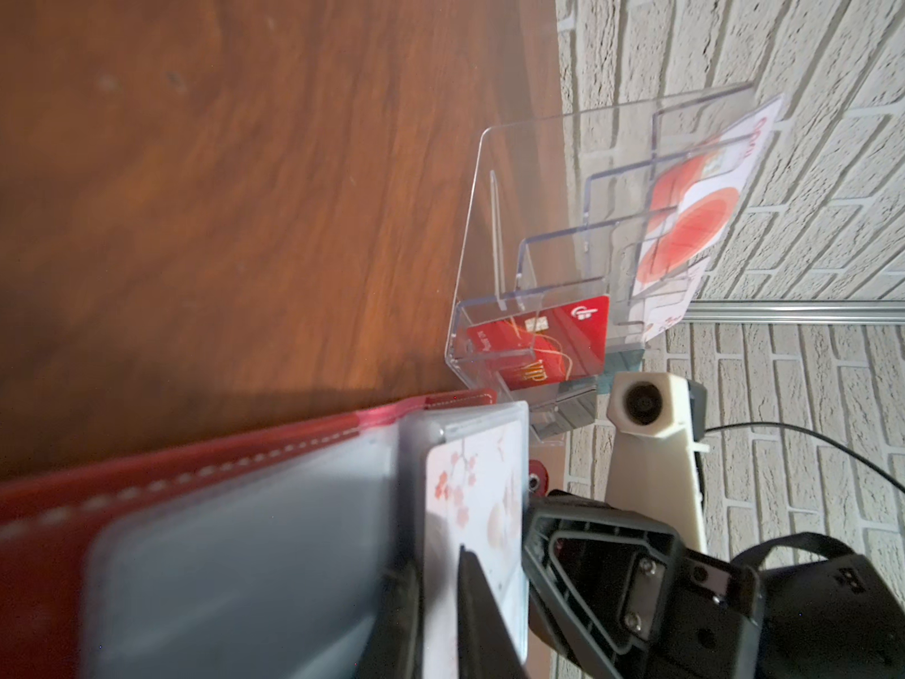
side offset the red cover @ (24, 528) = 4.1 cm left.
